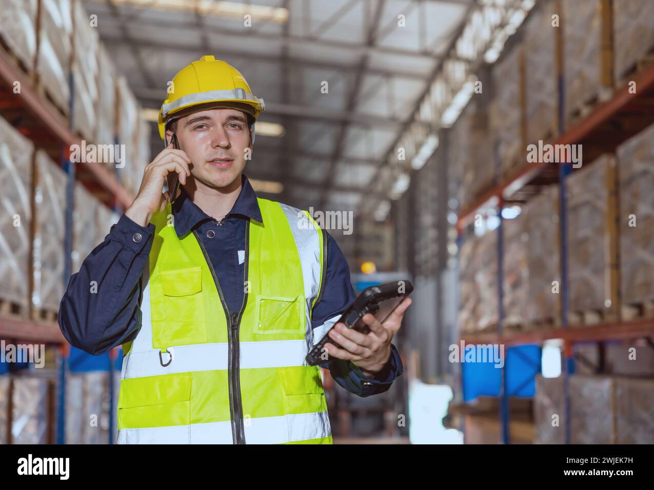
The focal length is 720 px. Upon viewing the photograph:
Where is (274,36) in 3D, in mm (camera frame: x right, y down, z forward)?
(-1017, -4053, 14052)

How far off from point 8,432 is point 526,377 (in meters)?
6.75

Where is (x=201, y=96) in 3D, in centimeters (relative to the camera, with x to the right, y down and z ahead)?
(-42, -50, 242)

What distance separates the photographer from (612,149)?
6698mm

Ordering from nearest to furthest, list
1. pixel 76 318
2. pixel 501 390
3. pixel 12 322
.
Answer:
pixel 76 318, pixel 12 322, pixel 501 390

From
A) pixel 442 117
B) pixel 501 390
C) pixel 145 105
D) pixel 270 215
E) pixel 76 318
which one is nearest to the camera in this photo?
pixel 76 318

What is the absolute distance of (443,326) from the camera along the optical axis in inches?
791

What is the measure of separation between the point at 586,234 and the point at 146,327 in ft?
14.3

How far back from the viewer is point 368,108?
18.2m

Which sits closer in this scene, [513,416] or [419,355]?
[513,416]

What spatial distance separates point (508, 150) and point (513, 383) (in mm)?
3239

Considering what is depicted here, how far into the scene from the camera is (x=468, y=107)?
16.2 m

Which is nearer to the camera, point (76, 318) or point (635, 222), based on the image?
point (76, 318)

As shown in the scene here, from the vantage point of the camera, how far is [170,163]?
2194mm

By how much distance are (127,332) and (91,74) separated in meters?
4.91

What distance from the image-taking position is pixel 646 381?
191 inches

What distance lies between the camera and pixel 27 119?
5.47m

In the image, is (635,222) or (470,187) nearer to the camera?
(635,222)

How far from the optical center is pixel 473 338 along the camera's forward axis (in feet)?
30.3

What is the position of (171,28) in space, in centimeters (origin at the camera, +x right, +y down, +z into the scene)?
(-326, -452, 1509)

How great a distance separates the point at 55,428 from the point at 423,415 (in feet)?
35.1

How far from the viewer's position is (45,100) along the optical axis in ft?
17.0

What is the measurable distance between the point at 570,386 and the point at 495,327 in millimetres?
2501
